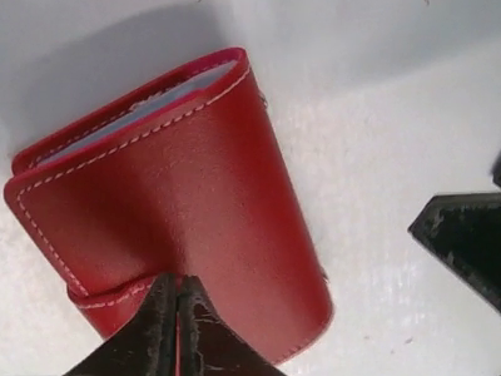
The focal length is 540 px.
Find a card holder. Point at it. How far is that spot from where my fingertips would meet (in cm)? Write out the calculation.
Where the fingertips would meet: pixel (177, 289), depth ≈ 14.9 cm
Card holder: pixel (148, 192), depth ≈ 13.8 cm
Forward = object depth − fingertip depth = 13.8 − 14.9 = -1.1 cm
Right of the fingertips ≈ -0.7 cm
Down from the fingertips ≈ -2.6 cm
Total distance = √(forward² + right² + down²) = √((-1.1)² + (-0.7)² + (-2.6)²) = 2.9 cm
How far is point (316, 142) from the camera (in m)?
0.181
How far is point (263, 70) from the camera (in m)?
0.163
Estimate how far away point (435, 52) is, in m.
0.175
